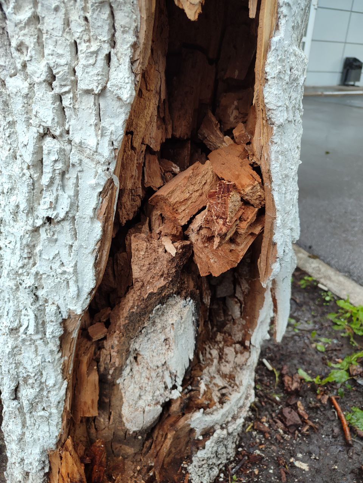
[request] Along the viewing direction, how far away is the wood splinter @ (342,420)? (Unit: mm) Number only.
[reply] 1103
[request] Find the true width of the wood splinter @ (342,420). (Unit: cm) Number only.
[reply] 1.1
